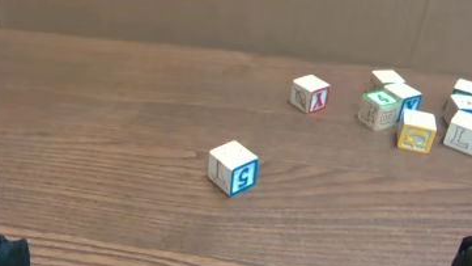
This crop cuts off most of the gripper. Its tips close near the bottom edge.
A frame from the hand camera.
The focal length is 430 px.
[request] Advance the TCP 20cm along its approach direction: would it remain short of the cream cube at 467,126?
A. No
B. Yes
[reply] B
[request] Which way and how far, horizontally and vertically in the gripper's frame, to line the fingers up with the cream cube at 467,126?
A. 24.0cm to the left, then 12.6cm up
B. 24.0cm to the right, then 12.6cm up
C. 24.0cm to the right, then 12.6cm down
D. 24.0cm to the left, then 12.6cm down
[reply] C
